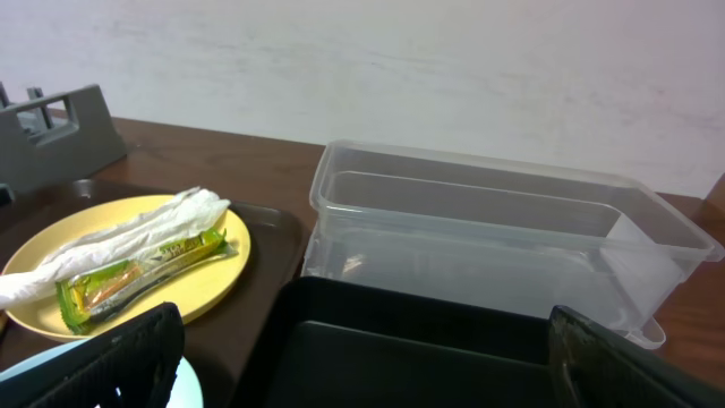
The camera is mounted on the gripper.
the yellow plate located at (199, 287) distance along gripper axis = 18.2 centimetres
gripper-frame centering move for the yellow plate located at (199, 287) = left: 13.7 centimetres, down: 12.5 centimetres
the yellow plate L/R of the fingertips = left
